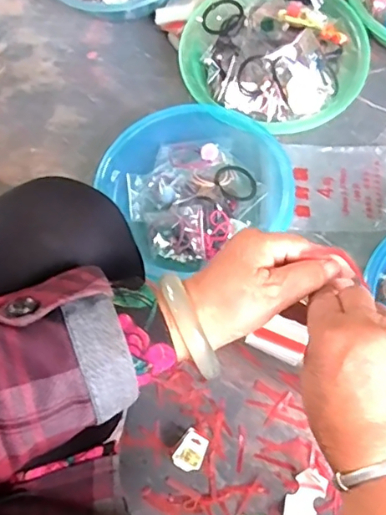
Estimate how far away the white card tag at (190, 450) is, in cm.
73.0
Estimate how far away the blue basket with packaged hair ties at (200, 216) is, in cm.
65.0
